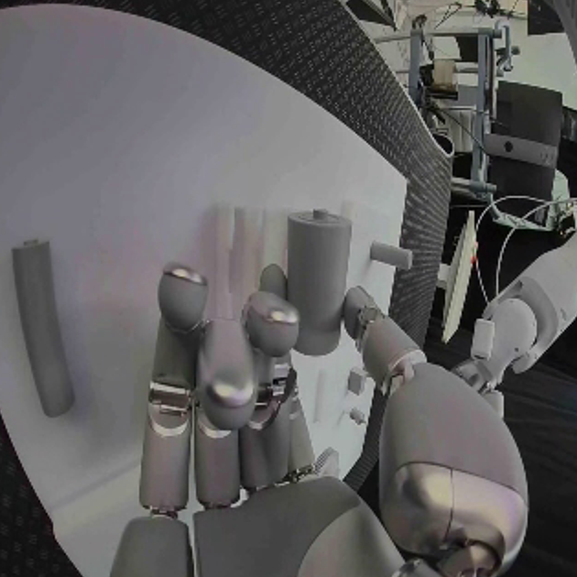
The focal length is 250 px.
Camera-wise, the point at column 272, row 140 or the point at column 471, row 189, which is closer?
Answer: The point at column 272, row 140
Camera-wise, the grey cylinder seen at column 319, row 273 or the point at column 348, row 206, which is closer?
Answer: The grey cylinder seen at column 319, row 273
Camera-wise, the point at column 409, row 303 or the point at column 354, row 264, which is closer?
Answer: The point at column 354, row 264
Camera-wise, the point at column 217, row 116 or the point at column 281, row 204, which is closer?
Answer: The point at column 217, row 116
How long would a straight line from the grey cylinder seen at column 319, row 273 to the point at column 409, row 303 be? A rough figure will do.
Answer: 365mm
What's the spatial distance between the point at column 281, row 204 and the point at column 272, row 140? A rough figure will do.
Answer: 32mm
What distance separates the point at column 348, row 206 from the point at column 354, row 264? A rough figure will do.
Answer: 43mm
